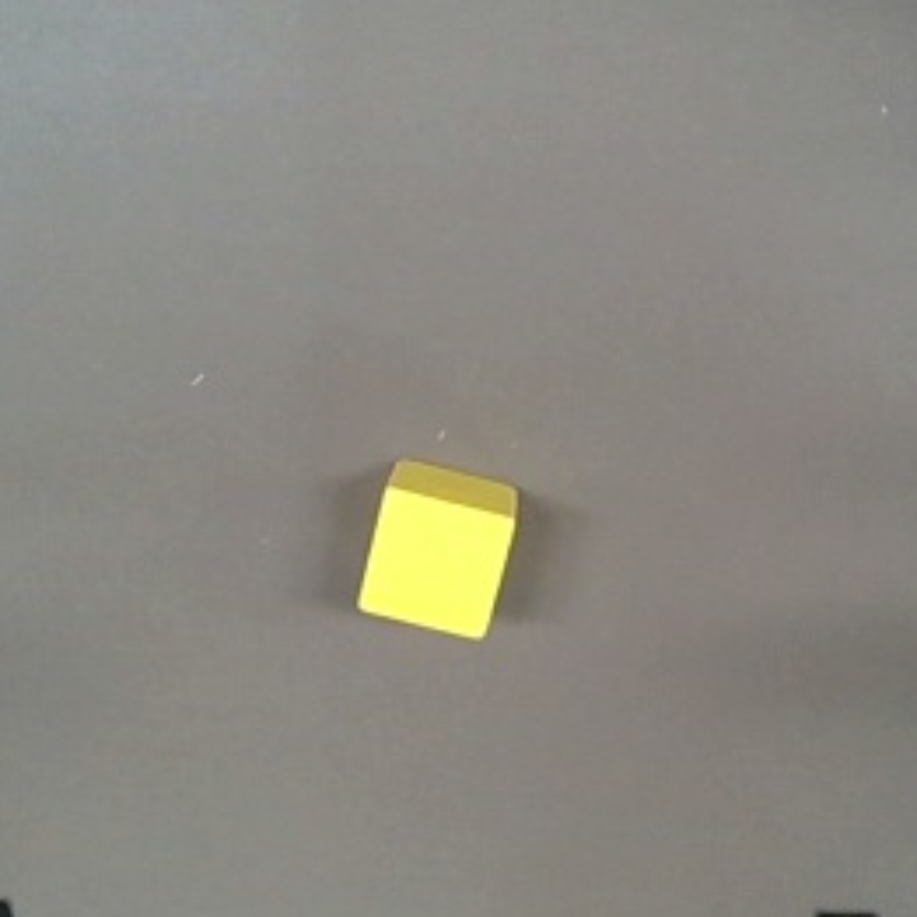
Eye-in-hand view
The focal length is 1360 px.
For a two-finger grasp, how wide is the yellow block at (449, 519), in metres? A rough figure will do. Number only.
0.05
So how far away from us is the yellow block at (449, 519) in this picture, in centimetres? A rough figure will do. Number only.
50
